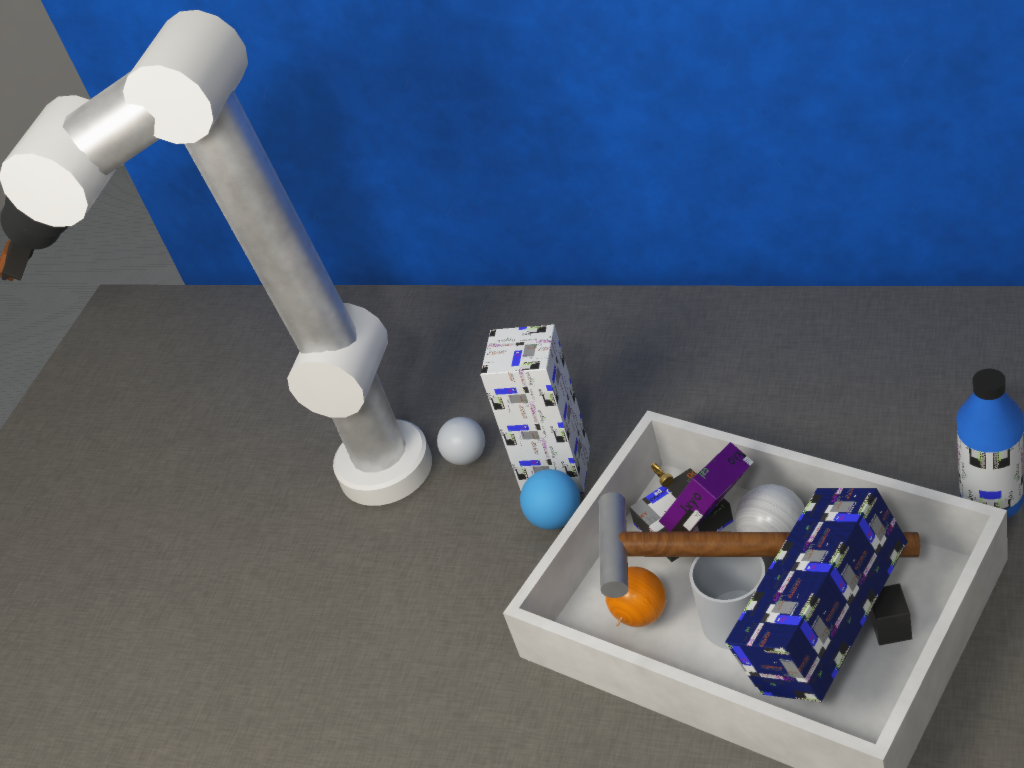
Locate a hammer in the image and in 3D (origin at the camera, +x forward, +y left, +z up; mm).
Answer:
(679, 544), at (1412, -162, -156)

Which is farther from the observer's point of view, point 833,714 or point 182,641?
point 182,641

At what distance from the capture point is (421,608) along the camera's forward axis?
5.202 feet

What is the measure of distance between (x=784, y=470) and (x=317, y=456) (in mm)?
591

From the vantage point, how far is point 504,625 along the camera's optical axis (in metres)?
1.542

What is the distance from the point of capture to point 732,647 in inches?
51.88

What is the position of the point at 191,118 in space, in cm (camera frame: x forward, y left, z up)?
(136.2, 29.9, 24.8)

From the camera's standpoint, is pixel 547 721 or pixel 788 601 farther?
pixel 547 721

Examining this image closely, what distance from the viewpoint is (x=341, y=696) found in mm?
1525

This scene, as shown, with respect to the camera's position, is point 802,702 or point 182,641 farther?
point 182,641

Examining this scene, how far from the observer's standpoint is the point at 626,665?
54.63 inches

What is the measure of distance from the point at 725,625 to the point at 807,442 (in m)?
0.293

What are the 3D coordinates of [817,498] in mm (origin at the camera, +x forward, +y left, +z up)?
(1411, -296, -111)

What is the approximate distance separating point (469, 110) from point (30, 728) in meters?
0.972

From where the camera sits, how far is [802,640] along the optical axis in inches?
50.63

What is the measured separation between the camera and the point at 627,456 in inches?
62.02

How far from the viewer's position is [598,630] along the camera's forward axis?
1504 mm

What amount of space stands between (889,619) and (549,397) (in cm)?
41.5

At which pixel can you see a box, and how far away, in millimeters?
[817,593], 1304 millimeters
